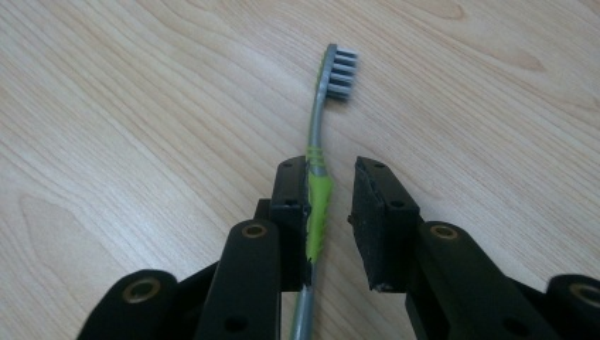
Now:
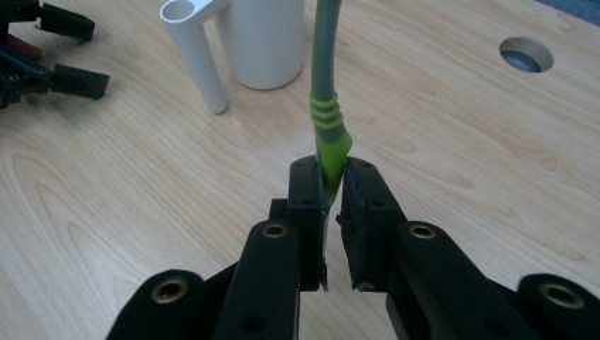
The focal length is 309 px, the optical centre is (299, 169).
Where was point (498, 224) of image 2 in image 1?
[577, 123]
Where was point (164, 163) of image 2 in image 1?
[90, 31]
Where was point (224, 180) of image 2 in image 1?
[181, 56]
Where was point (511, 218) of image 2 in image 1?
[596, 115]
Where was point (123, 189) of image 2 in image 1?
[28, 67]
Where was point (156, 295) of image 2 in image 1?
on the gripper
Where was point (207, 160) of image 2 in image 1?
[154, 27]
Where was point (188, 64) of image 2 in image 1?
out of view
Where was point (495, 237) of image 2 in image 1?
[572, 140]
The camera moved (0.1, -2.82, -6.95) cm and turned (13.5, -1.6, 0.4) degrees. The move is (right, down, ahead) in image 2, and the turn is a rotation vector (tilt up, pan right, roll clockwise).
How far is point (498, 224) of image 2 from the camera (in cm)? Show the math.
Match in image 1: (577, 123)
Lens distortion: small
With the camera's turn undone = (577, 123) rotated by (-13.5, 1.6, -0.4) degrees = (591, 194)
Shift in x = 591 - 498 = 93 px
Pixels from centre = 591 - 299 = 292 px
Depth = (focal length · move right - pixels from centre · move ahead) / shift = (309 · 0.1 - 292 · (-6.95)) / 93 = (30.9 - (-2029.4)) / 93 = 2060.3 / 93 = 22.2 cm
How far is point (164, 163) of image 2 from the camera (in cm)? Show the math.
Match in image 1: (90, 31)
Lens distortion: small
With the camera's turn undone = (90, 31) rotated by (-13.5, 1.6, -0.4) degrees = (116, 114)
Shift in y = 114 - 163 = -49 px
Pixels from centre = 114 - 169 = -55 px
Depth = (focal length · move down - pixels from centre · move ahead) / shift = (309 · (-2.82) - (-55) · (-6.95)) / (-49) = (-871.38 - 382.25) / (-49) = -1253.63 / (-49) = 25.6 cm
